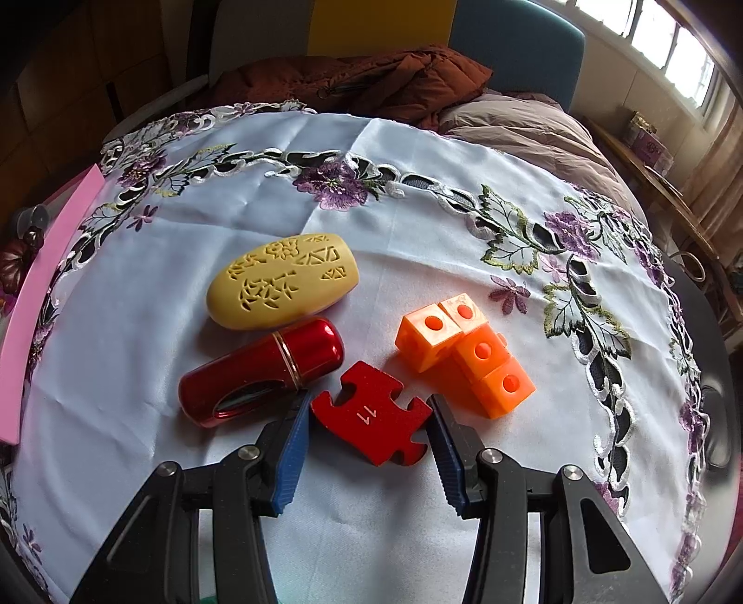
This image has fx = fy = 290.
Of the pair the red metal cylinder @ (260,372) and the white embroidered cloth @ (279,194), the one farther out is the white embroidered cloth.
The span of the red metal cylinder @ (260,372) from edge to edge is 2.2 centimeters.
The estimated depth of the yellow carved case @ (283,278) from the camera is 11.9 centimeters.
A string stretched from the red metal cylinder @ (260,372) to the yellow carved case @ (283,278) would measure 4.2 centimeters.
